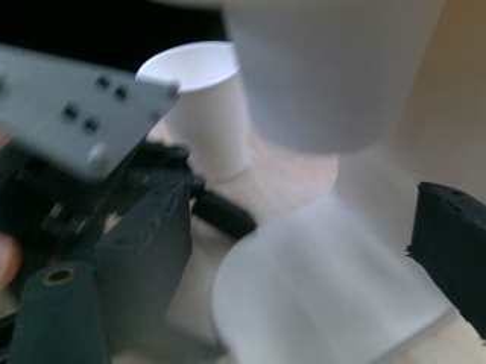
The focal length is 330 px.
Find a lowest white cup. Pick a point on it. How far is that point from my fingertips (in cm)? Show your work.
Where the fingertips would meet: pixel (298, 207), depth ≈ 11.2 cm
Lowest white cup: pixel (205, 122), depth ≈ 24.4 cm
Forward = object depth - fingertip depth = 24.4 - 11.2 = 13.2 cm
Right of the fingertips ≈ -5.8 cm
Down from the fingertips ≈ -5.3 cm
Straight-line distance = sqrt(forward^2 + right^2 + down^2) = sqrt(13.2^2 + (-5.8)^2 + (-5.3)^2) = 15.4 cm
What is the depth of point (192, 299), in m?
0.200
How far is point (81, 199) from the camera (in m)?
0.143
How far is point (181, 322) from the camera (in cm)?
19.0
